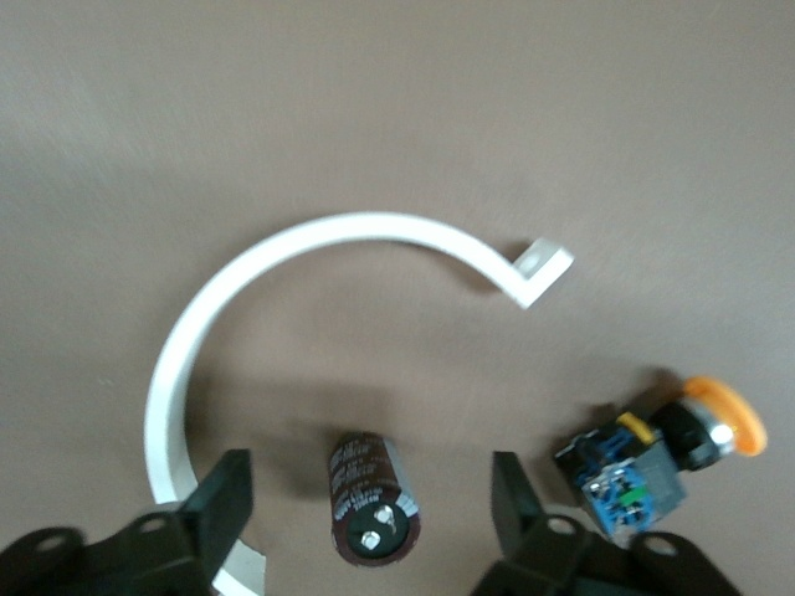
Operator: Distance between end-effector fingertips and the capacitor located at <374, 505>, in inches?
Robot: 0.6 in in a straight line.
